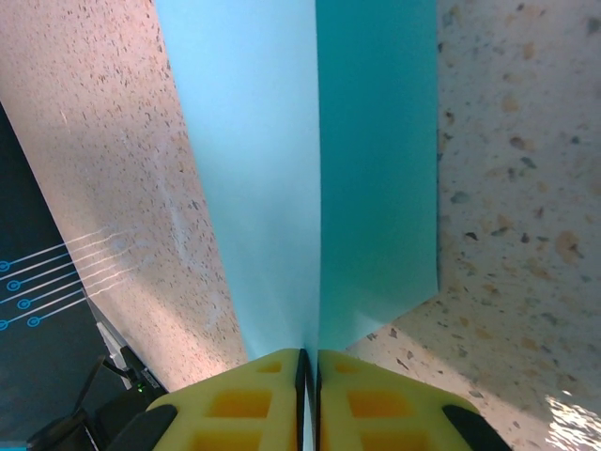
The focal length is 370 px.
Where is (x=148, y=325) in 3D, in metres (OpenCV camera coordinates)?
(-0.146, 0.092, 0.349)

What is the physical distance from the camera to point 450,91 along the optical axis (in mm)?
66

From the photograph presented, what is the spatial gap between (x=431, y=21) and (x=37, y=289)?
73.2 cm

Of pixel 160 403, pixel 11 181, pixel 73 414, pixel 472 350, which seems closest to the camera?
pixel 160 403

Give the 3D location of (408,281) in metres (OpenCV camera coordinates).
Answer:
(0.024, 0.012, 0.082)

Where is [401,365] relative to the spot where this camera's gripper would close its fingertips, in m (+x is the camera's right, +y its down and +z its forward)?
(0.027, 0.005, 0.012)

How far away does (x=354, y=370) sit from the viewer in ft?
0.246

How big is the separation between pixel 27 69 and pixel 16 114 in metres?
0.191

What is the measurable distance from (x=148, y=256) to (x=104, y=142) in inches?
3.15

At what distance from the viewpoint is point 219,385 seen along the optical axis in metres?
0.069

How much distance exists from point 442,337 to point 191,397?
60mm

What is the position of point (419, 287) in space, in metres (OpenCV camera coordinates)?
(0.027, 0.013, 0.084)

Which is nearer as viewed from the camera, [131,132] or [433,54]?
[433,54]

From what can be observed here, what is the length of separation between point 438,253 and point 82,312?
739mm

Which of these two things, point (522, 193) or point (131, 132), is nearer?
point (522, 193)

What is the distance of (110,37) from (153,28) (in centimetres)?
4.5

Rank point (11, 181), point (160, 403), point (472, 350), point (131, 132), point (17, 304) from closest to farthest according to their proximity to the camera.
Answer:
point (160, 403)
point (472, 350)
point (131, 132)
point (11, 181)
point (17, 304)

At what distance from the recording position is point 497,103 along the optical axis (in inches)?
2.42

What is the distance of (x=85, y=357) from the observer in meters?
0.687

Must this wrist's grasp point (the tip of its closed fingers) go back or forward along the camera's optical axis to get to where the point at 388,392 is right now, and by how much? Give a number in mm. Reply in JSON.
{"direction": "back", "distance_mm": 25}

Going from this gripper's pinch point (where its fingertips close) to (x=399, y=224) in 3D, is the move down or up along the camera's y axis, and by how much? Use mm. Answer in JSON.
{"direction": "up", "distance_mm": 36}

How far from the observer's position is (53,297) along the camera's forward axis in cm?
63.0

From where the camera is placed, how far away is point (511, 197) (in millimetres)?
66

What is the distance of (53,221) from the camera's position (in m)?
0.592

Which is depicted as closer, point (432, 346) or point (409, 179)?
point (409, 179)

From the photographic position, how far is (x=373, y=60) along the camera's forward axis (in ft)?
0.197

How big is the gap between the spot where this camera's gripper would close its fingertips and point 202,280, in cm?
11.7
